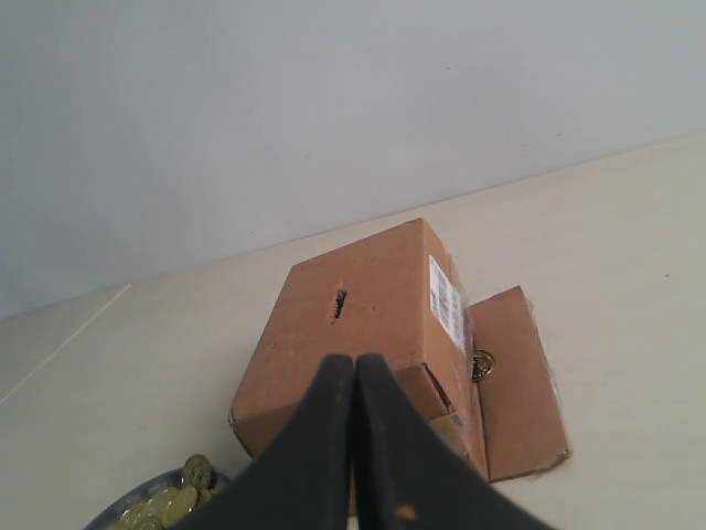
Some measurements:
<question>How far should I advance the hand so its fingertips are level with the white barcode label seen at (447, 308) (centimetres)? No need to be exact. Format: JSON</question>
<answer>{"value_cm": 24}</answer>
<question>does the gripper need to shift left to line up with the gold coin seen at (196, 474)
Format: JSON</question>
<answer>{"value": true}</answer>
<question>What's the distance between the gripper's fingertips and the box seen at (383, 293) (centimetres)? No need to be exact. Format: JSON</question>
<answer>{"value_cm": 26}</answer>
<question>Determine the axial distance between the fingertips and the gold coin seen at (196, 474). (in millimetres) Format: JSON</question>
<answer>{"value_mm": 262}</answer>
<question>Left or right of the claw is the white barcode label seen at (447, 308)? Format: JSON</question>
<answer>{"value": "right"}</answer>
